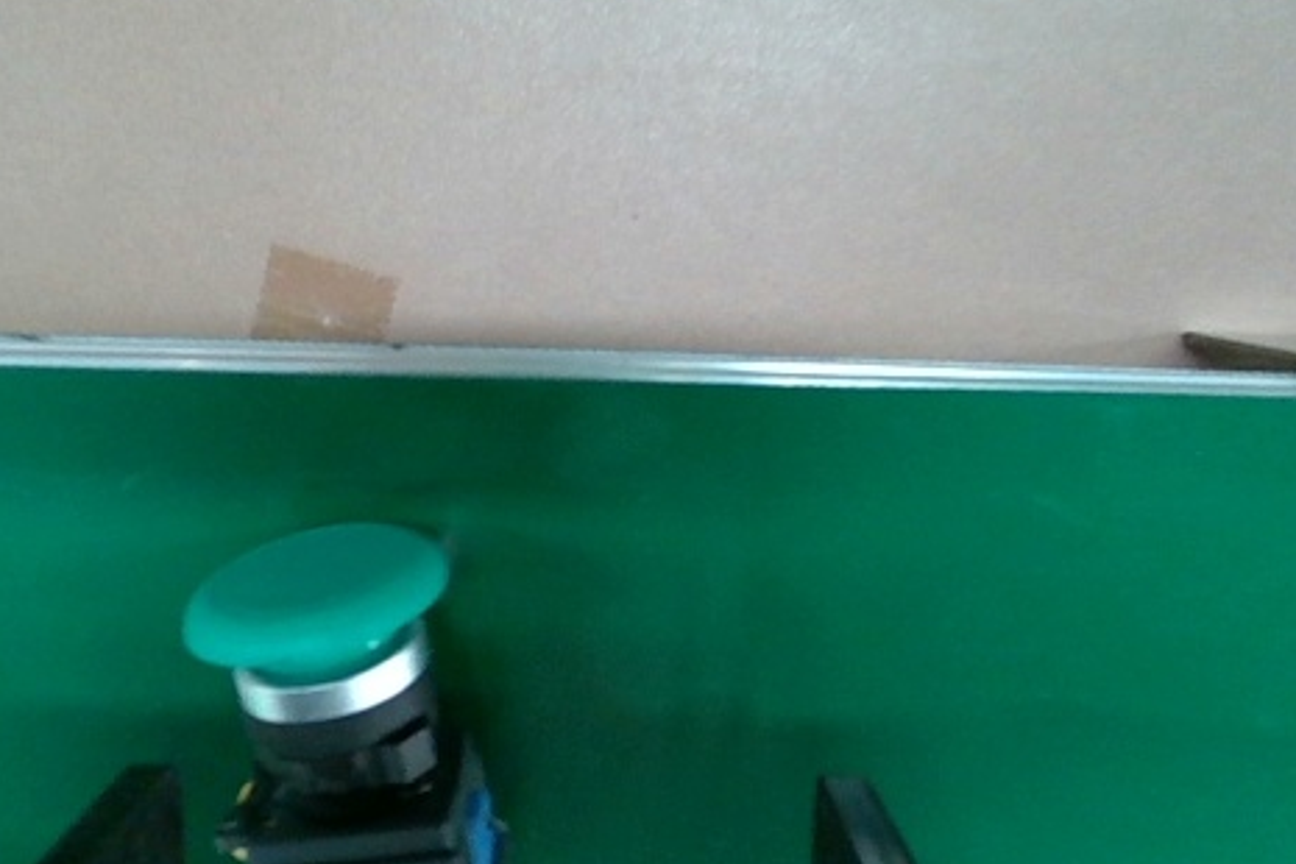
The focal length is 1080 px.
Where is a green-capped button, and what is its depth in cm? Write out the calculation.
Location: (307, 611)
Edge pixels: (184, 639), (446, 574)
Size in the image = sqrt((446 - 184)**2 + (639 - 574)**2) = 270 px
True size ~ 4.1 cm
Distance from the camera = focal length * true size / size in the image = 1080 * 4.1 / 270 = 16.4 cm
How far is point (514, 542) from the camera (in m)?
0.175
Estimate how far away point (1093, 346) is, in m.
0.236
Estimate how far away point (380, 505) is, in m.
0.174
